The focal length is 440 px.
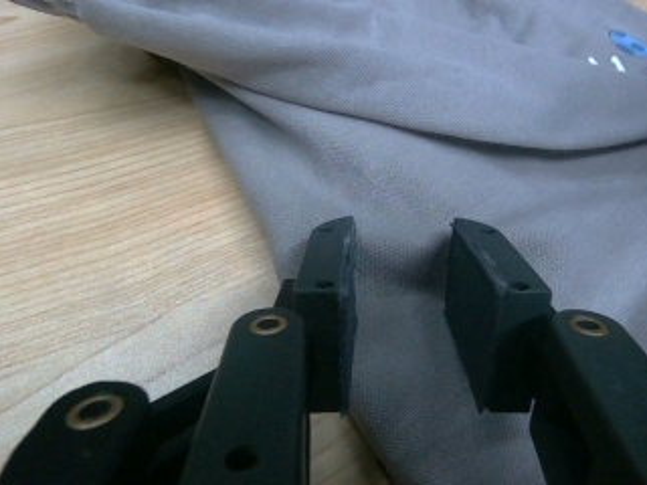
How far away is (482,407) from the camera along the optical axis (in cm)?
7.5

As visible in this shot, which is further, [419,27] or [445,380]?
[419,27]

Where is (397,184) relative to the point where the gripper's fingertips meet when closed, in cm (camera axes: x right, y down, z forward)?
(0.0, -2.2, 0.1)

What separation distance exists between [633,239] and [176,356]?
11.7 cm

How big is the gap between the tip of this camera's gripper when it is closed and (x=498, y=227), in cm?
2.7

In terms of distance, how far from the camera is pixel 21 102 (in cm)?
15.6

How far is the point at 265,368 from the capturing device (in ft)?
0.200

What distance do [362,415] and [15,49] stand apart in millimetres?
181

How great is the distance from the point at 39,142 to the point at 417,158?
119 mm

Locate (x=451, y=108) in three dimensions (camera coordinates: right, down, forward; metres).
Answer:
(0.039, -0.041, 0.130)

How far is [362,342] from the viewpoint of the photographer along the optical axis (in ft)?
0.305

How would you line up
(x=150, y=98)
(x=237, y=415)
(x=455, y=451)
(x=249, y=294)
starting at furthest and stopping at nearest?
(x=150, y=98), (x=249, y=294), (x=455, y=451), (x=237, y=415)

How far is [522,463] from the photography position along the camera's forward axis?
78 millimetres

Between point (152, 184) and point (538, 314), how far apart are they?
0.113m

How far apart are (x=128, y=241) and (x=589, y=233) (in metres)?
0.123

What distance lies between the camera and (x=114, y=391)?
6.3 centimetres

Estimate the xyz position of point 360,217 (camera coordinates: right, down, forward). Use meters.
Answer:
(0.010, -0.006, 0.109)

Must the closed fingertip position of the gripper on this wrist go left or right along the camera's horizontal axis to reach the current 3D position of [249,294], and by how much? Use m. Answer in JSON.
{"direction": "left", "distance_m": 0.039}

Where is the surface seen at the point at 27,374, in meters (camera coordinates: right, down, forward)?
(-0.068, 0.031, 0.108)

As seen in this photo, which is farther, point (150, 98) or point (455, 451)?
point (150, 98)

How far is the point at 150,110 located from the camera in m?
0.153

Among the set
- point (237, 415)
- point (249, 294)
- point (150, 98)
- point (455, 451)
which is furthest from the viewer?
point (150, 98)

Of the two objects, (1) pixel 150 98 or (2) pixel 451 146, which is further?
(1) pixel 150 98

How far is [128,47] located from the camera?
17.2 centimetres

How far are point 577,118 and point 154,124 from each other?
0.137 m

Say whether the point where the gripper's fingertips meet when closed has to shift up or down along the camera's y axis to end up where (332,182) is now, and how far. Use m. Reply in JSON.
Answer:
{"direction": "up", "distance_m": 0.023}

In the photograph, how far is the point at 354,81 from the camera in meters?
0.133
